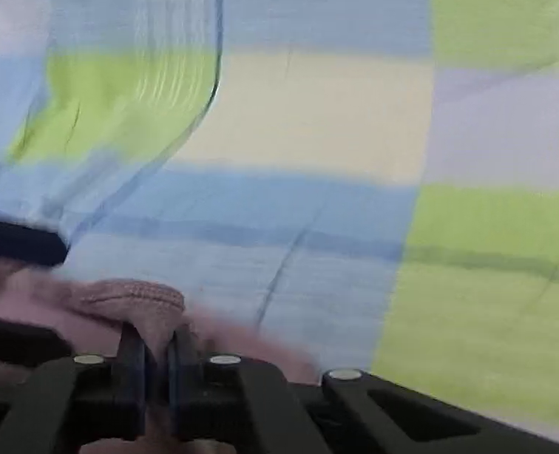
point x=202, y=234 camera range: 27.2 centimeters
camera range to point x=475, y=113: 35.0 centimeters
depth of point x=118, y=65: 45.5 centimeters
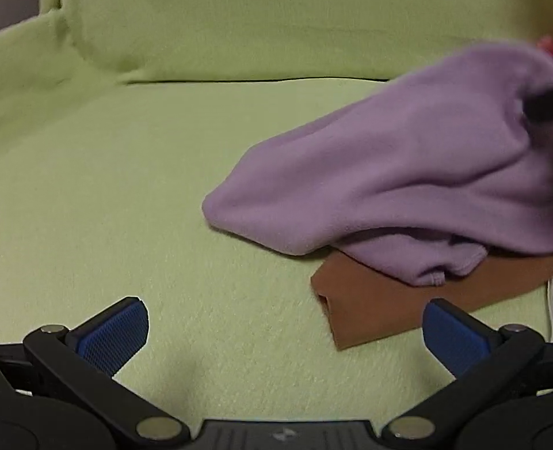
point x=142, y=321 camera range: 13.6 centimeters
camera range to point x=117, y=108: 55.4 centimeters
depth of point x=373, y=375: 18.1 centimeters
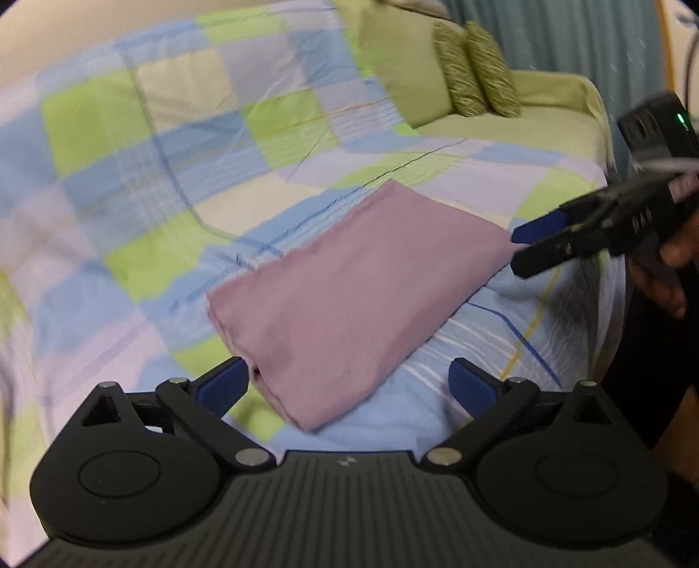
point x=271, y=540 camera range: 3.9 centimeters
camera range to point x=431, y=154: 52.5 centimeters
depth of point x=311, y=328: 22.7 centimeters
